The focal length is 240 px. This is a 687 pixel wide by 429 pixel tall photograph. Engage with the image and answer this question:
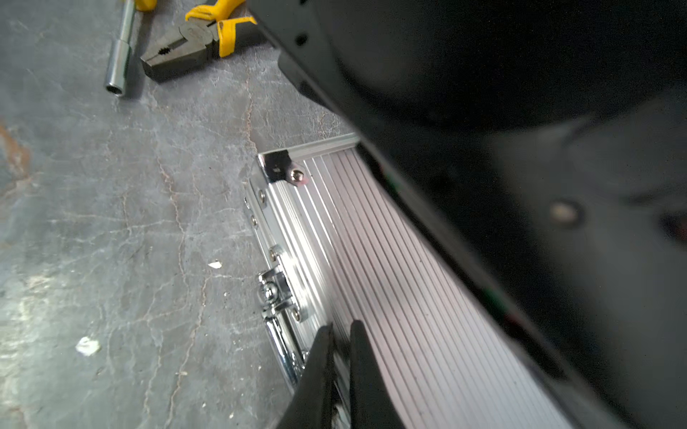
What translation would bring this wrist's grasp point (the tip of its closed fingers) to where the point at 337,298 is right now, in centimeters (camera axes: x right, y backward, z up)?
(0.0, -0.6, 1.5)

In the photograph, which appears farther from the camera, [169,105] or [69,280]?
[169,105]

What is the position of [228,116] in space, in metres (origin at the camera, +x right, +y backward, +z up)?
(-0.080, -0.177, 0.063)

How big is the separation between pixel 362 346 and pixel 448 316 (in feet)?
0.23

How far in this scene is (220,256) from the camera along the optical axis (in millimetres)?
144

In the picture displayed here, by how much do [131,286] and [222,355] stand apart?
0.06 meters

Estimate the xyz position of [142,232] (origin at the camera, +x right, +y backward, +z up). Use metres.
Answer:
(-0.107, -0.132, -0.013)

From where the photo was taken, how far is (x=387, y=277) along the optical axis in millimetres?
116

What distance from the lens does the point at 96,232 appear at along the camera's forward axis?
123 millimetres

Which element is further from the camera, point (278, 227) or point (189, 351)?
point (189, 351)

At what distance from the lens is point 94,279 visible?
0.12 meters

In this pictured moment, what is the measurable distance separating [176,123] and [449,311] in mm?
198

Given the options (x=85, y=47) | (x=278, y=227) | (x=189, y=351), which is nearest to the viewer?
(x=278, y=227)

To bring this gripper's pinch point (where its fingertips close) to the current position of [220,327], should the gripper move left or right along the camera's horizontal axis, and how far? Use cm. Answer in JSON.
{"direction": "left", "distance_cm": 6.5}

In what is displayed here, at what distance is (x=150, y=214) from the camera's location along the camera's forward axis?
13.6 centimetres

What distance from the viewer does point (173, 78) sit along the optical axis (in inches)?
6.61

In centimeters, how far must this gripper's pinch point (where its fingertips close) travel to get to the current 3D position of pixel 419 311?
4.7

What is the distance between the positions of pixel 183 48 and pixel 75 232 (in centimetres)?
12.3

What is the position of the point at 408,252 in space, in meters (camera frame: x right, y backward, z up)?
(0.037, -0.127, -0.022)

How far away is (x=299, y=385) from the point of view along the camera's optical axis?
0.215 feet

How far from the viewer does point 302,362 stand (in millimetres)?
108

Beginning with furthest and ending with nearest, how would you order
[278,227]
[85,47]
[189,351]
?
[85,47], [189,351], [278,227]

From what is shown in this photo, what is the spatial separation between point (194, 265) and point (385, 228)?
0.358 feet

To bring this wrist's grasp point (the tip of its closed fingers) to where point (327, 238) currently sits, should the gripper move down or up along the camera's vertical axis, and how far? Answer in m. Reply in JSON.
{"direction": "up", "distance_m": 0.038}

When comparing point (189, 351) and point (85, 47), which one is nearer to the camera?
point (189, 351)

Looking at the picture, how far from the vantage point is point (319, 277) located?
10.1 cm

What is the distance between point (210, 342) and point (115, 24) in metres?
0.20
